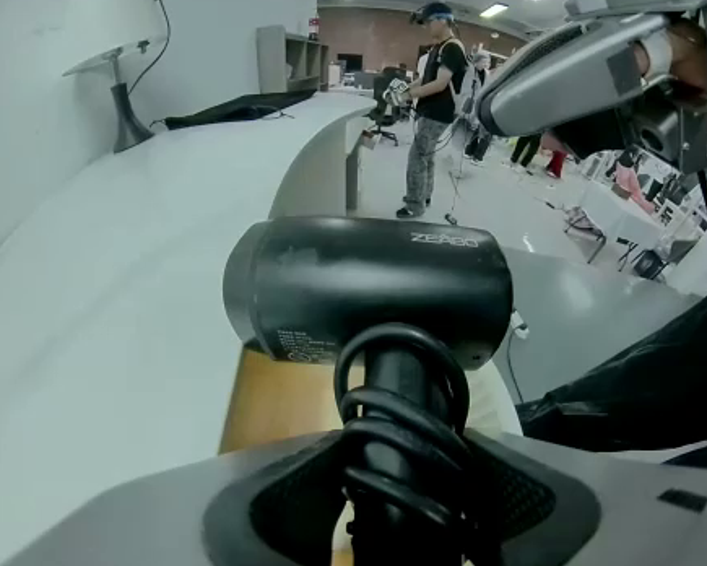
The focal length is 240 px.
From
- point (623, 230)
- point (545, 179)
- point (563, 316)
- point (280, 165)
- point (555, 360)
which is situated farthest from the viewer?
point (545, 179)

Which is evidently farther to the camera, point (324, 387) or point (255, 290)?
point (324, 387)

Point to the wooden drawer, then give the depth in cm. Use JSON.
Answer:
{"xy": [268, 407], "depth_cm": 31.0}

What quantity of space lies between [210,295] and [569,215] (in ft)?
9.668

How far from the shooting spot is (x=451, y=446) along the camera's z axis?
0.078m

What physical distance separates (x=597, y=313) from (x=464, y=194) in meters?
1.645

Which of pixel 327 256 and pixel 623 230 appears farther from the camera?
pixel 623 230

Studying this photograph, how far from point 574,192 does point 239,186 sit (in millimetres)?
4139

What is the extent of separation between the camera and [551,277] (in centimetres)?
121.0

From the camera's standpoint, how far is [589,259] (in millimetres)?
1566

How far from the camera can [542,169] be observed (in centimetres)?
302.9

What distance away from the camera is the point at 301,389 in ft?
1.055

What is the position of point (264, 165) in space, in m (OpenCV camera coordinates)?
(-0.102, -0.132, 0.267)

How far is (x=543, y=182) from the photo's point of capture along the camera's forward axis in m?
2.685

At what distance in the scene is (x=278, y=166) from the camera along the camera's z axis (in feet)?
0.860

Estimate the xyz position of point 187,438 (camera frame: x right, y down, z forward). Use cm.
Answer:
(-7.3, 6.2, 8.4)

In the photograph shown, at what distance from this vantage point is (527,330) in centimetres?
89.3

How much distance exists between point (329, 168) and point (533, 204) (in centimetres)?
258.1

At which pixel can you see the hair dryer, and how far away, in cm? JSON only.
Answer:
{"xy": [366, 290], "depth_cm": 10.8}
